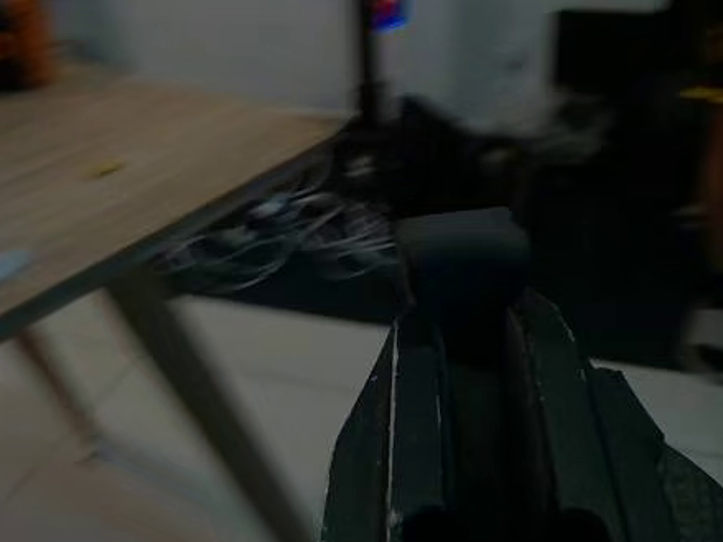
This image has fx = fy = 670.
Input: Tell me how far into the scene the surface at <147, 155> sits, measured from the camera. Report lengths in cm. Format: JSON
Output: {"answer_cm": 48.9}
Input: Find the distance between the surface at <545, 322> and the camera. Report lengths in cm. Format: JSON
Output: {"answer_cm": 8.8}
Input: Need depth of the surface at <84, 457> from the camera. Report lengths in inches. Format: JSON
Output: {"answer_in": 47.9}
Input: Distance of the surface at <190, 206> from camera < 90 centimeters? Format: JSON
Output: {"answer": true}
